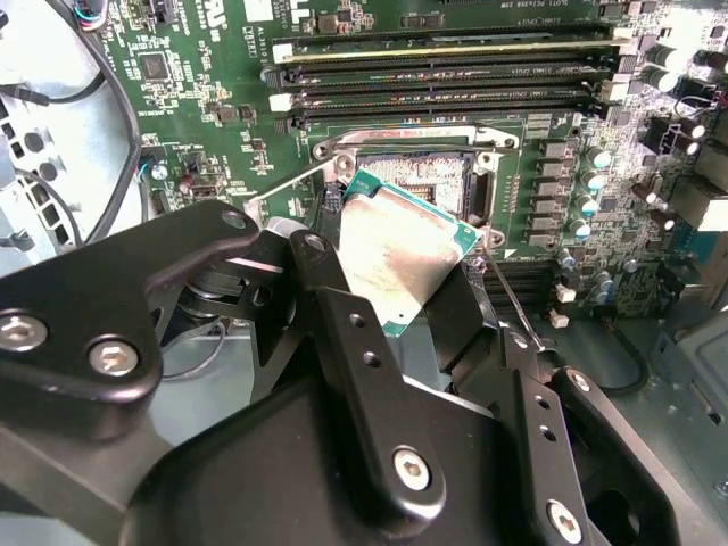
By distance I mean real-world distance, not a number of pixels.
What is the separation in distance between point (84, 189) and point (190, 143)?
0.079 m

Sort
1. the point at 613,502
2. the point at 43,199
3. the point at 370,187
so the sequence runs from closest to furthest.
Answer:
the point at 613,502, the point at 370,187, the point at 43,199

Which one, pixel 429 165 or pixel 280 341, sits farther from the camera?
pixel 429 165

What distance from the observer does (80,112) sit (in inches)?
9.04

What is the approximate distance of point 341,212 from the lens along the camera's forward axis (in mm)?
142

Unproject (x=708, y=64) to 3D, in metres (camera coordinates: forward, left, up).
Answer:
(0.200, -0.155, 0.092)

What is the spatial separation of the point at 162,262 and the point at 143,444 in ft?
0.117

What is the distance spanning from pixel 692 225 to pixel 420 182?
152 mm

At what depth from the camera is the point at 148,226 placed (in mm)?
94

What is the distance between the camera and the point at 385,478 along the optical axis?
0.202 ft

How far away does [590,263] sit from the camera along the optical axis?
265mm

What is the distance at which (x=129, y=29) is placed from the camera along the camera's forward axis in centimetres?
19.8

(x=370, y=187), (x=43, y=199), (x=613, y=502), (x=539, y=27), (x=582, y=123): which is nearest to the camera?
(x=613, y=502)

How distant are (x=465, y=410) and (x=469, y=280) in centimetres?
6.2

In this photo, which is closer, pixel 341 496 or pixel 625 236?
pixel 341 496

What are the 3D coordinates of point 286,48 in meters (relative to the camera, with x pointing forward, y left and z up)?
(0.187, 0.032, 0.092)

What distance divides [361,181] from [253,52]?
10.3cm

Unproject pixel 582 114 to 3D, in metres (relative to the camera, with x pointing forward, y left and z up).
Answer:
(0.209, -0.103, 0.073)

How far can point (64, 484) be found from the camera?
5.7 centimetres

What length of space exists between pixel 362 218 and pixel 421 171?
0.320 ft

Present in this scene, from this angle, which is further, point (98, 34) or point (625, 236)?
point (625, 236)

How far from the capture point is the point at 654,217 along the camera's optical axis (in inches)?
9.59

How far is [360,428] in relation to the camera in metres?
0.068
